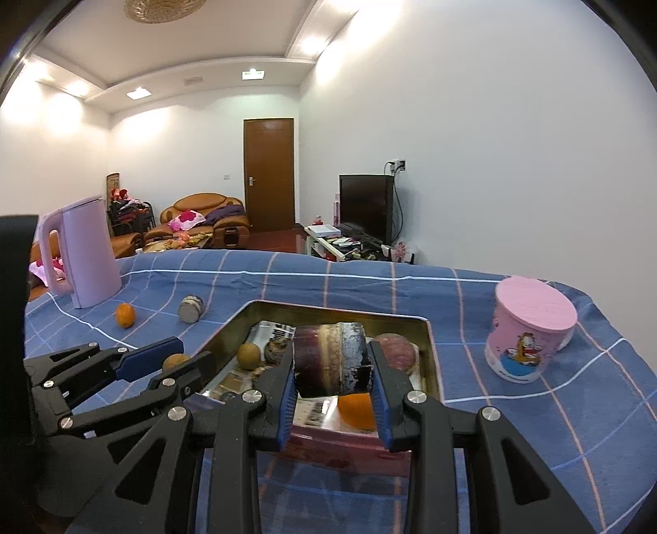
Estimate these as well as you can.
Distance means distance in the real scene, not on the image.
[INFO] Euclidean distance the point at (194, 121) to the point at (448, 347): 4745 millimetres
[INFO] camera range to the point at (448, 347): 273 millimetres
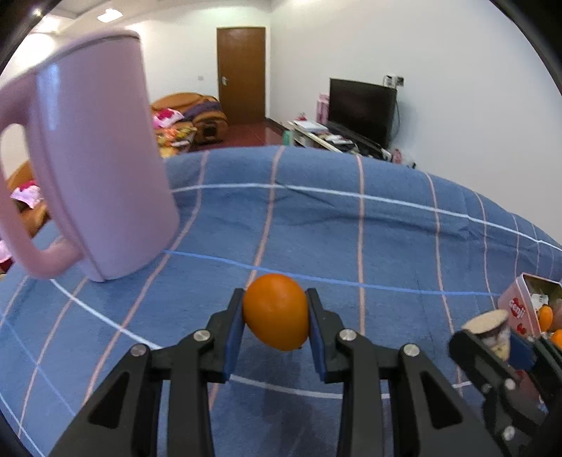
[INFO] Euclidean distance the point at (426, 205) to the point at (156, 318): 275 millimetres
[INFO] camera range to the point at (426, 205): 186 millimetres
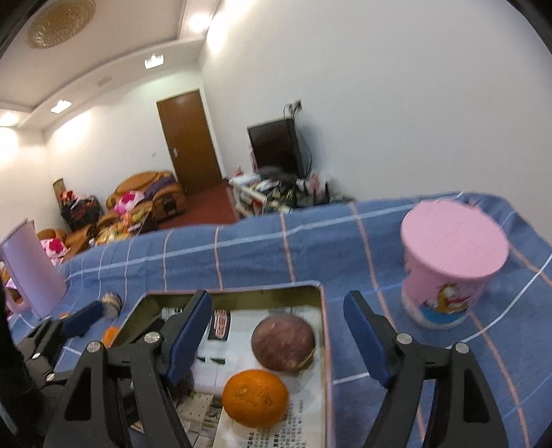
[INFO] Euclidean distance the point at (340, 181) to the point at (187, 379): 1368 millimetres
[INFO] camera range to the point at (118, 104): 2943 millimetres
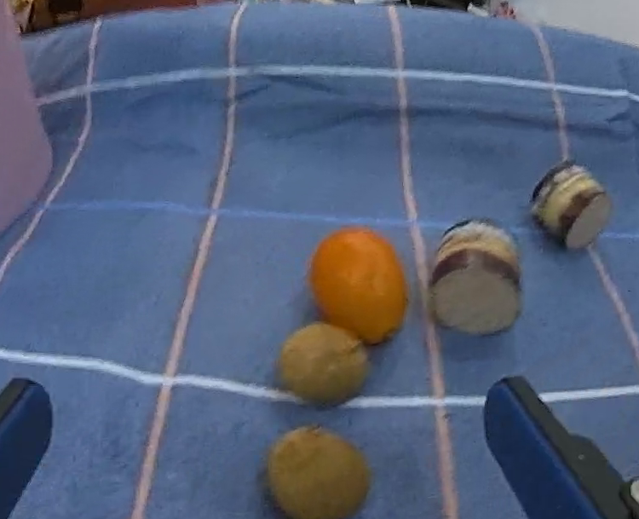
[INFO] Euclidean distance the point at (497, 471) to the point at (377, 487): 39 millimetres
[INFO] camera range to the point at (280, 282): 201 millimetres
